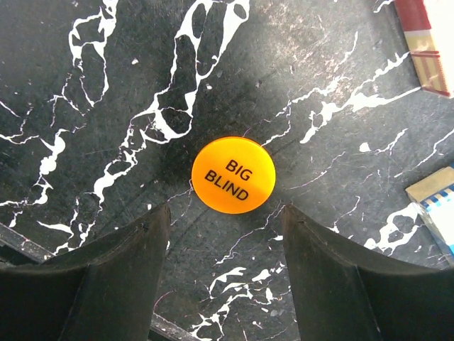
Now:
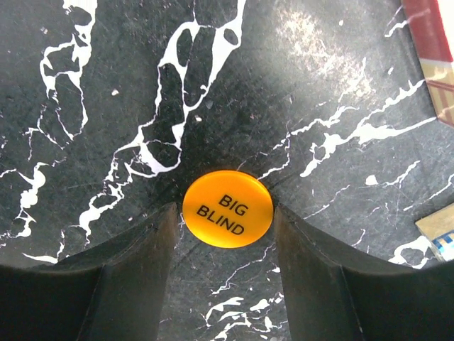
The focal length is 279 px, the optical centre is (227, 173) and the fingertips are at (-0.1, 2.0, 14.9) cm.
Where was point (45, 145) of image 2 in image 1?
[68, 112]
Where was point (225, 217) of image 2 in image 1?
[231, 181]
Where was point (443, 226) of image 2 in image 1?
[429, 189]
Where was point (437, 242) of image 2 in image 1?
[424, 202]
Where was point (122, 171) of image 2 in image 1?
[137, 137]
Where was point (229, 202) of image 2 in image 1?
[235, 167]
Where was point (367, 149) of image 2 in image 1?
[360, 117]
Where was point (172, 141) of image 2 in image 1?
[184, 108]
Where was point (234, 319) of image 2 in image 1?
[236, 290]
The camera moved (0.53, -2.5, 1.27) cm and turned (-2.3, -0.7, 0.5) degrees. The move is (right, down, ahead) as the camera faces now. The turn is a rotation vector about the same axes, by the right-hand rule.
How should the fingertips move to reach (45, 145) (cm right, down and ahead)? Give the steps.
In image 1: (68, 112)
Lens distortion: small
With the camera's turn undone = (68, 112) rotated by (2.3, 0.7, -0.5) degrees = (70, 102)
Shift in y = 102 − 145 = -43 px
Pixels from centre = 102 − 173 = -71 px
Depth = (focal length × move down − pixels from centre × move ahead) / shift = (279 × (-2.5) − (-71) × 1.27) / (-43) = (-697.5 − (-90.17)) / (-43) = -607.33 / (-43) = 14.1 cm
Right of the camera = (x − centre x) × depth / focal length = (45 − 227) × 14.1 / 279 = -9.2 cm
Down from the camera = (y − centre y) × depth / focal length = (145 − 173) × 14.1 / 279 = -1.4 cm
From the fingertips = (right, down, depth) − fingertips = (-9.2, -1.4, 14.1) − (-0.1, 2.0, 14.9) = (-9.1, -3.4, -0.8) cm
Between the fingers? no
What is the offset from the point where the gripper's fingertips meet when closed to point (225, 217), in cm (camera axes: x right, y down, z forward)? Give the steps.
In image 1: (231, 181)
Lens distortion: small
With the camera's turn undone = (231, 181) rotated by (2.3, 0.7, -0.5) degrees = (234, 170)
Shift in y = 170 − 217 = -47 px
Pixels from centre = 170 − 173 = -3 px
Depth = (focal length × move down − pixels from centre × move ahead) / shift = (279 × (-2.5) − (-3) × 1.27) / (-47) = (-697.5 − (-3.81)) / (-47) = -693.69 / (-47) = 14.8 cm
Right of the camera = (x − centre x) × depth / focal length = (225 − 227) × 14.8 / 279 = -0.1 cm
Down from the camera = (y − centre y) × depth / focal length = (217 − 173) × 14.8 / 279 = 2.3 cm
From the fingertips = (right, down, depth) − fingertips = (-0.1, 2.3, 14.8) − (-0.1, 2.0, 14.9) = (0.0, 0.3, -0.1) cm
Between the fingers? yes
